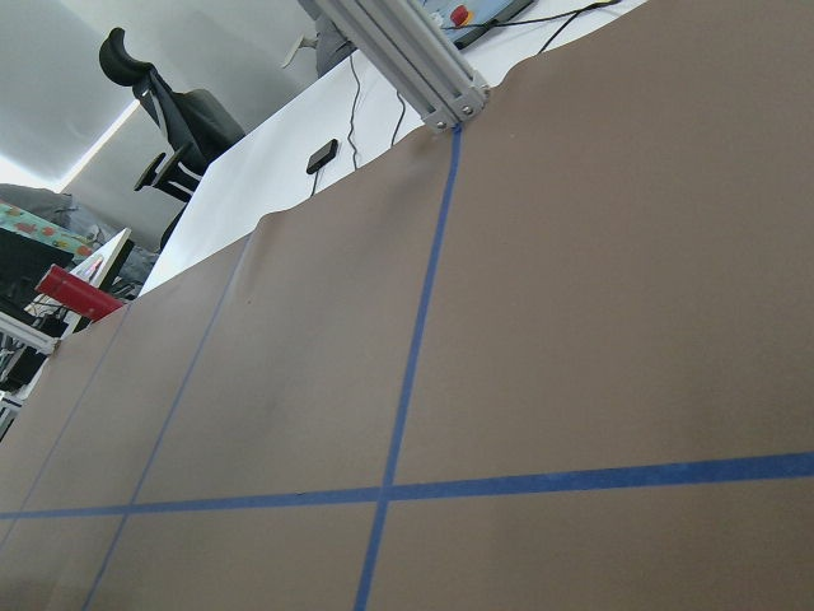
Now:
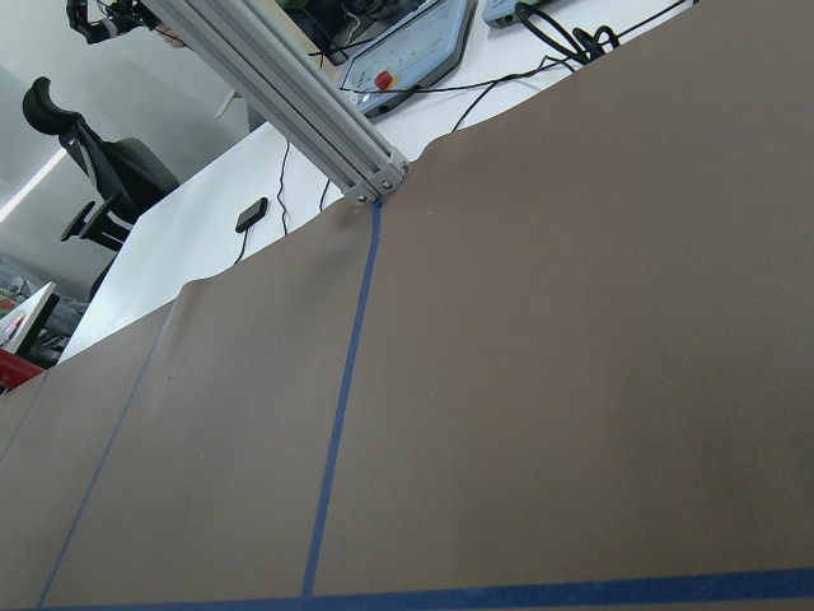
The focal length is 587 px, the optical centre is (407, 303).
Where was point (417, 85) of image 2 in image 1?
[495, 20]
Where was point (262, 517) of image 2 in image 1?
[343, 419]
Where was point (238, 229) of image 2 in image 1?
[309, 170]
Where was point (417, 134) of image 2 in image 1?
[497, 64]
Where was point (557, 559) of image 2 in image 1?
[642, 446]
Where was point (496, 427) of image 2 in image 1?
[580, 330]
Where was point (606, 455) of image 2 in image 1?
[696, 351]
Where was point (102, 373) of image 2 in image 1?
[183, 301]
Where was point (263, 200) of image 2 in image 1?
[334, 142]
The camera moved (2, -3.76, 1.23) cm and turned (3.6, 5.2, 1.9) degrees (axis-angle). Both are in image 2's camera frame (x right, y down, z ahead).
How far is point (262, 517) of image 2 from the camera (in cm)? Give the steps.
In image 1: (343, 419)
Lens distortion: small
Corrected for the turn = (343, 419) rotated by (-3.6, -5.2, -1.9) degrees = (292, 463)
Shift in y = 463 − 517 = -54 px
Pixels from centre = 463 − 303 = 160 px
Depth = (focal length × move down − pixels from centre × move ahead) / shift = (587 × (-3.76) − 160 × 1.23) / (-54) = (-2207.12 − 196.8) / (-54) = -2403.92 / (-54) = 44.5 cm
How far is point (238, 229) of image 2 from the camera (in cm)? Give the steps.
In image 1: (309, 170)
Lens distortion: small
Corrected for the turn = (309, 170) rotated by (-3.6, -5.2, -1.9) degrees = (251, 210)
Shift in y = 210 − 229 = -19 px
Pixels from centre = 210 − 303 = -93 px
Depth = (focal length × move down − pixels from centre × move ahead) / shift = (587 × (-3.76) − (-93) × 1.23) / (-19) = (-2207.12 − (-114.39)) / (-19) = -2092.73 / (-19) = 110.1 cm
